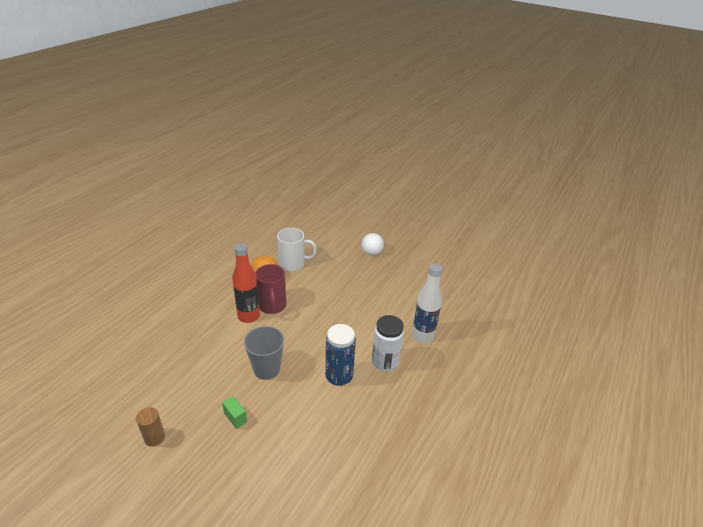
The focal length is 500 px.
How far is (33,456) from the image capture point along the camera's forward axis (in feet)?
3.37

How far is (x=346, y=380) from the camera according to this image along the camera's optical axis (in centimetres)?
118.6

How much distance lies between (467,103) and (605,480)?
2.06 meters

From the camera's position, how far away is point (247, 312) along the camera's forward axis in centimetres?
131.8

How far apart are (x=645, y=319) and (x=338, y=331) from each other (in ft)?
2.97

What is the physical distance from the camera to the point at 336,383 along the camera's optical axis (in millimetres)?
1186

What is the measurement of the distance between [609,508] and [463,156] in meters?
1.50

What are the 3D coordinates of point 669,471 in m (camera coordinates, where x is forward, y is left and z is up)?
(1.062, -0.669, -0.438)

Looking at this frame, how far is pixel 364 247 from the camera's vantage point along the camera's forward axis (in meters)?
1.56

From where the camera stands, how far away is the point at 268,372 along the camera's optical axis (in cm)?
118.1

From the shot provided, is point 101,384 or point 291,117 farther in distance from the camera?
point 291,117

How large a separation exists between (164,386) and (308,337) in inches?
14.34

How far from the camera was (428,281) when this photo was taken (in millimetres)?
1211

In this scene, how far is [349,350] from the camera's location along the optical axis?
3.681ft

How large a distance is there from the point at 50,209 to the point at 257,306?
0.92 m

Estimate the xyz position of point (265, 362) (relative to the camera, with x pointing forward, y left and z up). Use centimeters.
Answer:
(114.7, 19.5, -22.5)

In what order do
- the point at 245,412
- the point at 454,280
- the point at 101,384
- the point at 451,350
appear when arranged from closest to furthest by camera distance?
the point at 245,412 → the point at 101,384 → the point at 451,350 → the point at 454,280

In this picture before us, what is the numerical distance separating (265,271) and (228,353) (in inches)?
9.56

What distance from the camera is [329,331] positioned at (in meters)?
1.13

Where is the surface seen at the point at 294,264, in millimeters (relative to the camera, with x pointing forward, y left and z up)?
(1506, 169, -4)

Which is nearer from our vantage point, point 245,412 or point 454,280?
point 245,412

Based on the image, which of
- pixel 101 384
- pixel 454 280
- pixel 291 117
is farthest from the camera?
pixel 291 117

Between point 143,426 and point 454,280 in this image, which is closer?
point 143,426
